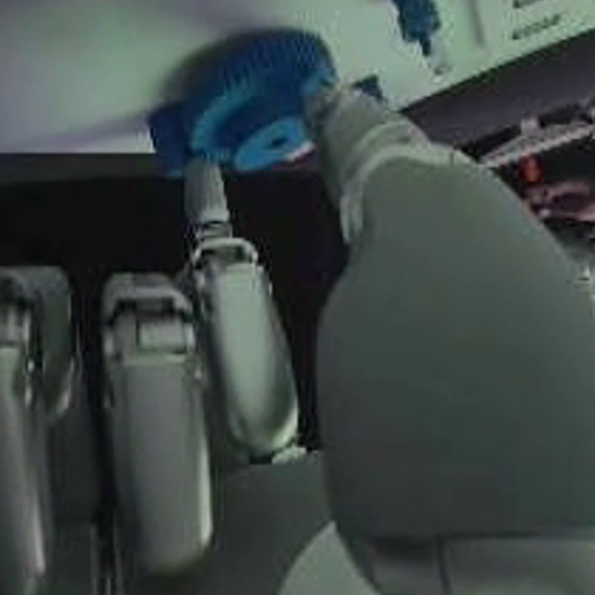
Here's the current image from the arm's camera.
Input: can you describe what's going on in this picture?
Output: a grey robotic hand is pinching a round blue plastic piece with ridges around its edge, while its other fingers are curled in. behind it there's a pale surface with another small blue item on it. some reddish clutter shows at the right side.
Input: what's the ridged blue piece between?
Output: the robot hand's thumb and a finger
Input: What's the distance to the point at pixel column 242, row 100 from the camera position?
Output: 12.5 cm
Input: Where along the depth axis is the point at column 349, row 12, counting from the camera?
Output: 11.6 cm
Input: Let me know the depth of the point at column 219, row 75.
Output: 11.6 cm
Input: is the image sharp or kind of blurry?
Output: kind of blurry and grainy
